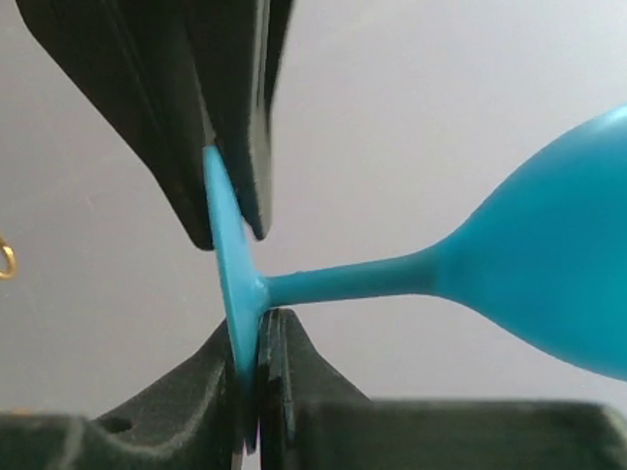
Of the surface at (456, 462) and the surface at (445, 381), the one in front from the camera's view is the surface at (456, 462).
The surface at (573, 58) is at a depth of 731 mm.
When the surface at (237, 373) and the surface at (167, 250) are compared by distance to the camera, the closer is the surface at (237, 373).
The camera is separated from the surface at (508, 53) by 725 mm.
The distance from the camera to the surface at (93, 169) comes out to 684 mm.
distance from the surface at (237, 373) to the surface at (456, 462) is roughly 82 mm
